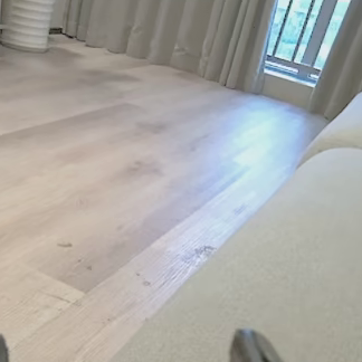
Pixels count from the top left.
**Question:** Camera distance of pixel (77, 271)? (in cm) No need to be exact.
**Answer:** ~118 centimeters

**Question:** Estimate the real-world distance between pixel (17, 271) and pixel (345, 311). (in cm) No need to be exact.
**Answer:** ~76 centimeters

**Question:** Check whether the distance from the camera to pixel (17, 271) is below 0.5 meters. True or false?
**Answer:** False

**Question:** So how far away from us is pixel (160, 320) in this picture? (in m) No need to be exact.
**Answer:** ~0.52 meters

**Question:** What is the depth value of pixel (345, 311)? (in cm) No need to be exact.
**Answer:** ~56 centimeters

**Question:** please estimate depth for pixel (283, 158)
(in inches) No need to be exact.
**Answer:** ~95 inches

